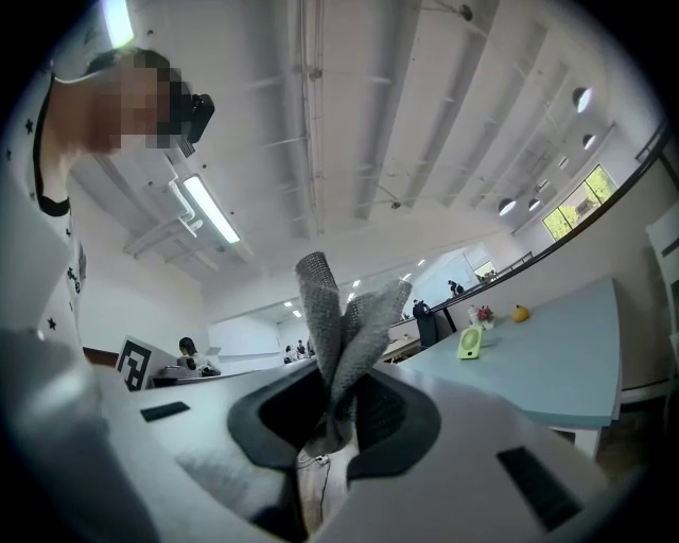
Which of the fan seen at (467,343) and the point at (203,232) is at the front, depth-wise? The fan seen at (467,343).
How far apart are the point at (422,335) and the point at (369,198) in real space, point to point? 278 cm.
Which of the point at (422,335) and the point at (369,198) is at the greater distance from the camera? The point at (369,198).
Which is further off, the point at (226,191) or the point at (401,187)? The point at (401,187).
